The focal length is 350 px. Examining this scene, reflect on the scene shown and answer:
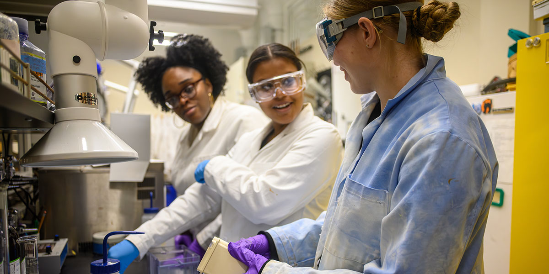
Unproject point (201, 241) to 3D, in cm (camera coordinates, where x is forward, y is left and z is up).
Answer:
(191, 39, -57)

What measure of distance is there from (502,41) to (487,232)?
1561 mm

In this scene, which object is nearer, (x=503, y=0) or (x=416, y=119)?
(x=416, y=119)

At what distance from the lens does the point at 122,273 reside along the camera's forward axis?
1.37m

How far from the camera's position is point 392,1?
904mm

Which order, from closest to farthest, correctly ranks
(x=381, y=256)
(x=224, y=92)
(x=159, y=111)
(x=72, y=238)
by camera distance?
(x=381, y=256) < (x=72, y=238) < (x=224, y=92) < (x=159, y=111)

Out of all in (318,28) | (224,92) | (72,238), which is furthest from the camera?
(224,92)

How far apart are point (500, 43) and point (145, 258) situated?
9.99ft

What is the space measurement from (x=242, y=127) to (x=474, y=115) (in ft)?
4.86

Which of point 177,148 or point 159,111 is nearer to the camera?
point 177,148

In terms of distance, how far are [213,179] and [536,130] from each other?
152 centimetres

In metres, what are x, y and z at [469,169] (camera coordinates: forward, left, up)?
(0.70, -0.38, -0.06)

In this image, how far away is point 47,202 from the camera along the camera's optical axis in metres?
1.77

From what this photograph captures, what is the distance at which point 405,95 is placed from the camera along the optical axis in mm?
871

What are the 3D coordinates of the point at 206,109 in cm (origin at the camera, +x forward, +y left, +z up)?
(227, 44, 18)

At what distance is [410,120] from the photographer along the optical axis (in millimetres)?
810

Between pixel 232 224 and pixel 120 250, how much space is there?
0.47 m

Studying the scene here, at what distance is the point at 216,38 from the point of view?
3660mm

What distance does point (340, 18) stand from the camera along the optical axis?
38.0 inches

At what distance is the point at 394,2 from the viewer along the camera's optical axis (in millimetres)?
906

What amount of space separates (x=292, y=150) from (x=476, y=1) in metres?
2.51

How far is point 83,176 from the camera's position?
1.83 metres

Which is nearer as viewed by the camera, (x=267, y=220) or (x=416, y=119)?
(x=416, y=119)
